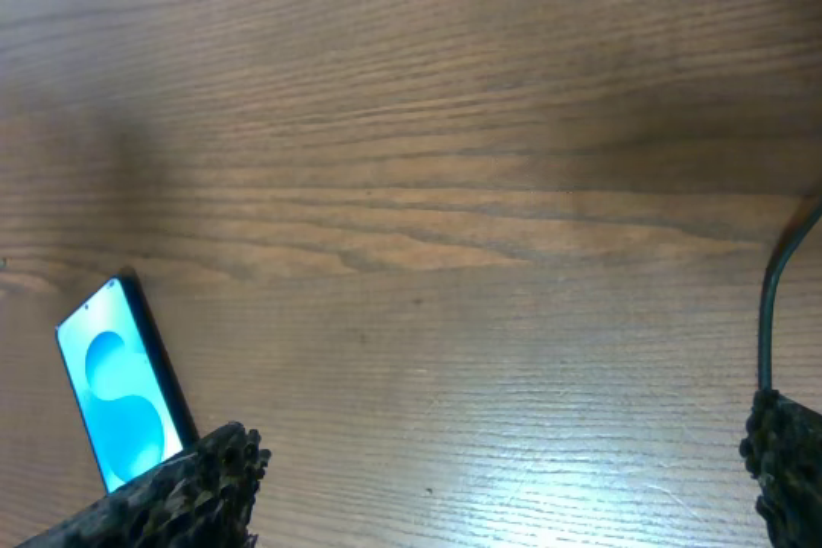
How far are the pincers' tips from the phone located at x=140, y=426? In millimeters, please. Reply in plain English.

The gap between the jaw tips and the phone located at x=140, y=426 is about 303 millimeters.

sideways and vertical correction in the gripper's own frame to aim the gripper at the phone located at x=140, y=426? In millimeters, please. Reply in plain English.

In gripper coordinates, pointing the fingers straight at the phone located at x=140, y=426 calls for a shift of 212 millimeters left and 142 millimeters down.

